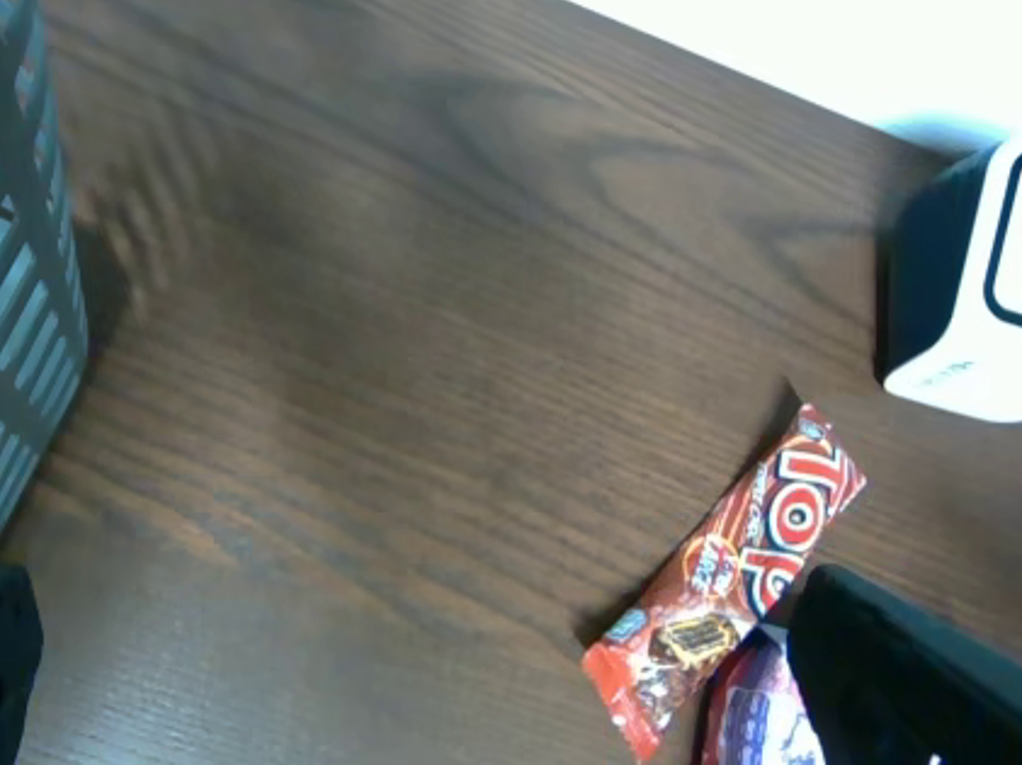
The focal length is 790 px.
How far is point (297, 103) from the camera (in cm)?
39.9
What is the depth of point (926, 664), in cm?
7.1
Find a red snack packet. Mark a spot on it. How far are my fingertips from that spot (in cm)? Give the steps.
Where the fingertips would meet: pixel (405, 608), depth ~ 9.5 cm
Red snack packet: pixel (734, 567), depth ~ 34.7 cm
Ahead = object depth - fingertip depth = 34.7 - 9.5 = 25.2 cm
Right of the fingertips ~ 14.3 cm
Down from the fingertips ~ 7.1 cm
Straight-line distance = sqrt(ahead**2 + right**2 + down**2) = sqrt(25.2**2 + 14.3**2 + 7.1**2) = 29.8 cm
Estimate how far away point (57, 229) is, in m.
0.20
